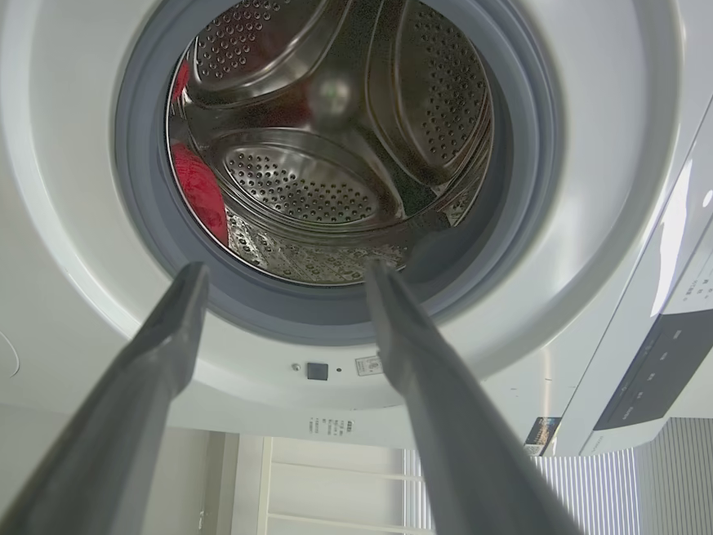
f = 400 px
pixel <559, 33>-to-pixel <416, 115> depth gap ... 39 centimetres
pixel <575, 198> range from camera ... 33 centimetres
pixel <266, 102>–pixel <611, 260> distance ... 54 centimetres
pixel <266, 102> observed depth ... 65 centimetres
distance from camera to pixel <611, 260> ... 35 centimetres
pixel <581, 199> depth estimate ... 33 centimetres
pixel <629, 300> camera range ... 37 centimetres
